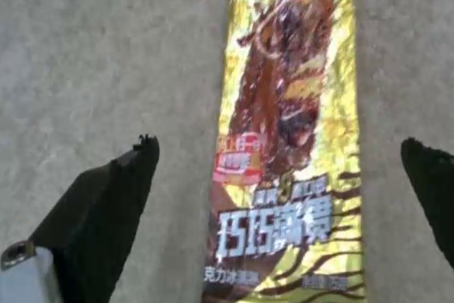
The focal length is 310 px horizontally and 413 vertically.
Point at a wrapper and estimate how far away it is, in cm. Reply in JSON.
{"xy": [286, 283], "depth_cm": 14.4}
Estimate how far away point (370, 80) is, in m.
0.184
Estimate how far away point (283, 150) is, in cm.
15.9
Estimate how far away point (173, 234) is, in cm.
15.9
